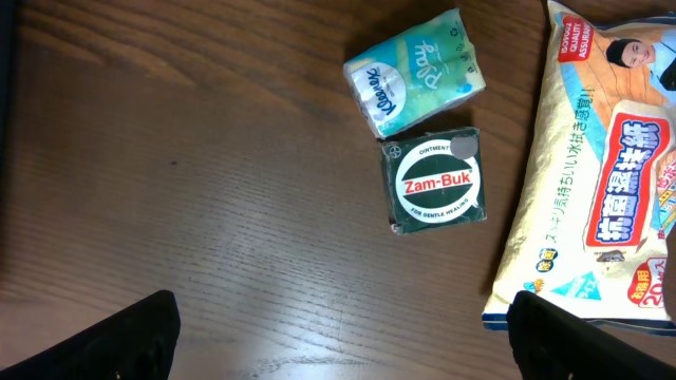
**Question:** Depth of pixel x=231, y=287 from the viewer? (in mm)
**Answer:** 260 millimeters

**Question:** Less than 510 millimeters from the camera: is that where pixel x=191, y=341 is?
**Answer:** yes

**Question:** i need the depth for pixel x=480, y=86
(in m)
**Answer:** 0.209 meters

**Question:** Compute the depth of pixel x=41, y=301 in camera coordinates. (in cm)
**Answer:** 25.7 centimeters

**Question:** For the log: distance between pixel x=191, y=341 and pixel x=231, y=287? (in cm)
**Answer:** 5.7 centimeters

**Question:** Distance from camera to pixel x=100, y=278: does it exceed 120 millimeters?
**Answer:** yes

